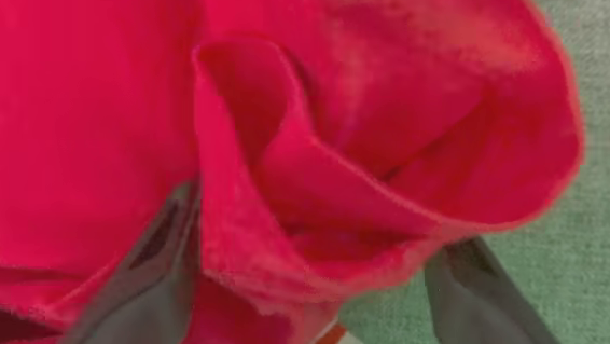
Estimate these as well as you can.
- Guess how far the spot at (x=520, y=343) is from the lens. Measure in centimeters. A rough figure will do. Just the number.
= 7
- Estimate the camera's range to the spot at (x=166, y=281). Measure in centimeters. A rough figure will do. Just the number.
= 8
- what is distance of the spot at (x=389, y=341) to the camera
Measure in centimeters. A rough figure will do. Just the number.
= 12
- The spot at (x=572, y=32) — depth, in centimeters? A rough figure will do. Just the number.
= 9
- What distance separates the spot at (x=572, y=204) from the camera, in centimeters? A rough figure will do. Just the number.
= 10
